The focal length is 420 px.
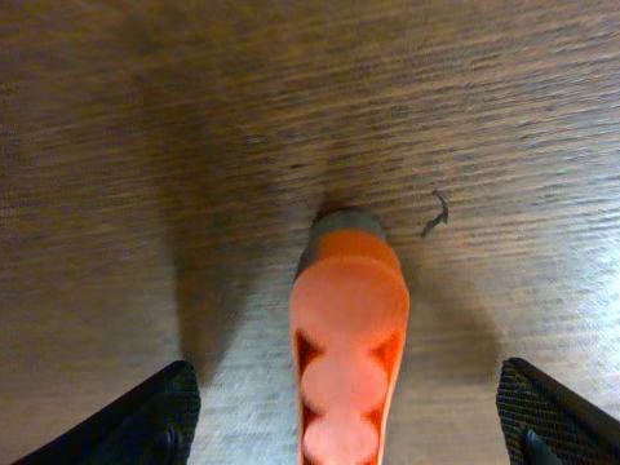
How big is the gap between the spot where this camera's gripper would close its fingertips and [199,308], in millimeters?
37

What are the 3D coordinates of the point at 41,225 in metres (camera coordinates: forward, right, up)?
(0.092, -0.055, 0.001)

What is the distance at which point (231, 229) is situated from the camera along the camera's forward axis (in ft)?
0.290

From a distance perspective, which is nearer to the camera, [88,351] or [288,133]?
[288,133]

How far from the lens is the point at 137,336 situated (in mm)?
101

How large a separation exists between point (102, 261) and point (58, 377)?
3.7cm

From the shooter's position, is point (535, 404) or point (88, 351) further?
point (88, 351)

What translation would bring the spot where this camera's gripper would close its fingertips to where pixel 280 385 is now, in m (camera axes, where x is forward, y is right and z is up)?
(0.009, -0.016, -0.004)

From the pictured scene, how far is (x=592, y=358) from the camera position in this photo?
3.69 inches

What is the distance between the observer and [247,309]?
0.096 m

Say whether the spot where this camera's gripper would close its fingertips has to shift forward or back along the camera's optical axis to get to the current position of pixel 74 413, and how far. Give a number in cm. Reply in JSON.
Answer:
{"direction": "forward", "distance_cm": 1.8}

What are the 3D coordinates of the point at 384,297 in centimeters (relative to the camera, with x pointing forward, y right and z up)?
(6.3, 1.1, -1.0)

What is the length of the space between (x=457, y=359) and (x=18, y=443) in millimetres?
117

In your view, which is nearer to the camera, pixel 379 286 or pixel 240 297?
pixel 379 286

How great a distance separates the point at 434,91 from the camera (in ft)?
0.242

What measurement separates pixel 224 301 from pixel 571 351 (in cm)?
8.2

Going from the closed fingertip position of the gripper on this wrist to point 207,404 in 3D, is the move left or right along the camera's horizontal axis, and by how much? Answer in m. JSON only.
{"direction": "left", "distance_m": 0.035}

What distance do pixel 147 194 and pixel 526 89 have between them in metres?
0.075

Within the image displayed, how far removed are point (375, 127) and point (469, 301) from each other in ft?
0.144

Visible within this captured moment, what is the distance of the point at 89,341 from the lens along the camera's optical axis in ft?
0.338

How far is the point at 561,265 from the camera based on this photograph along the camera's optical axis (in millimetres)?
85

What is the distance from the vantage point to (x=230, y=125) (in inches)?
3.15

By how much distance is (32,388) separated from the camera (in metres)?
0.111

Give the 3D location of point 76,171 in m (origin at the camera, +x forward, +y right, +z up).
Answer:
(0.086, -0.045, 0.012)
